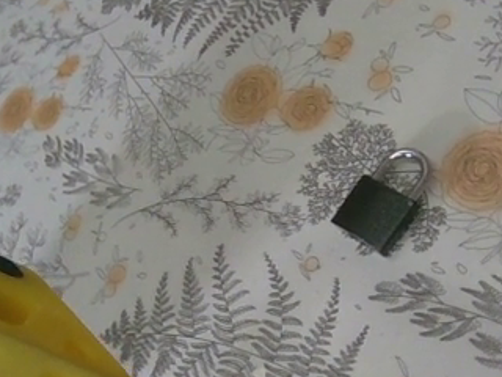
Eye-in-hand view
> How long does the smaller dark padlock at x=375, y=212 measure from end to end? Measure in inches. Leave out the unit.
2.0
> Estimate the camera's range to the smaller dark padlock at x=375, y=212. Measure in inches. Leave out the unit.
11.0
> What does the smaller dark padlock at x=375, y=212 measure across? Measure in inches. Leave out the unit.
1.2
